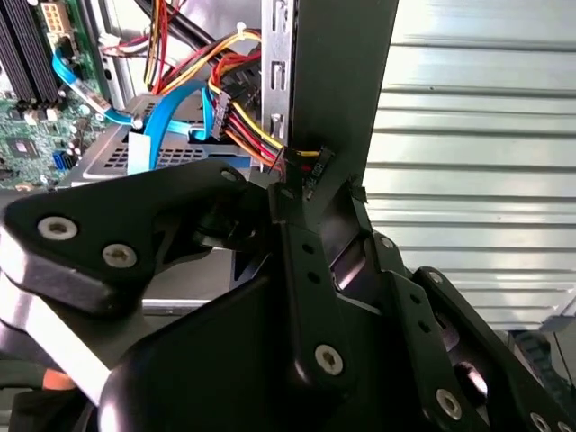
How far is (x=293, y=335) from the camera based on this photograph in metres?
0.067

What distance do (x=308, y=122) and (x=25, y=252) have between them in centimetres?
11.8

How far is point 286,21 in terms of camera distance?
133 millimetres

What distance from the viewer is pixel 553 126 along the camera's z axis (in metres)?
0.349

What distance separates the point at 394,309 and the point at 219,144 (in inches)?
7.37

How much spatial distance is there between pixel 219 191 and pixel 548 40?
1.111 ft

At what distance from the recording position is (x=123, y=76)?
0.301 meters

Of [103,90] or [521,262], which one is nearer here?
[103,90]

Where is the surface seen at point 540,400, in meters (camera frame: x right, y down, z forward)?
(0.062, 0.045, 0.086)

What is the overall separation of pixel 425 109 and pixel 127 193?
1.046 feet

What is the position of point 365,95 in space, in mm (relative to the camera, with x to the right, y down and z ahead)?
(33, -49, 148)

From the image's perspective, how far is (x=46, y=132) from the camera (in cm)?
32.0

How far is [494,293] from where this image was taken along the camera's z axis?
51.3cm

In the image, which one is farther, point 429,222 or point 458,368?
point 429,222

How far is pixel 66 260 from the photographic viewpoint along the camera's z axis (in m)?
0.062

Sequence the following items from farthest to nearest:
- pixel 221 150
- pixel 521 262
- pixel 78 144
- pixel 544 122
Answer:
pixel 521 262
pixel 544 122
pixel 78 144
pixel 221 150

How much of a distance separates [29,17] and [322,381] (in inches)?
12.83

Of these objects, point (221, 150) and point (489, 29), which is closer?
point (221, 150)

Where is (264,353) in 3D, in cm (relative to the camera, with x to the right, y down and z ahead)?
(-0.4, 2.7, 6.9)

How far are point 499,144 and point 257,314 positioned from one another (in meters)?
0.374

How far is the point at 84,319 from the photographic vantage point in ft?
0.214

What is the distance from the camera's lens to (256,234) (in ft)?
0.388

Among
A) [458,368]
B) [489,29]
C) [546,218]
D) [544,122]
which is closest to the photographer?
[458,368]
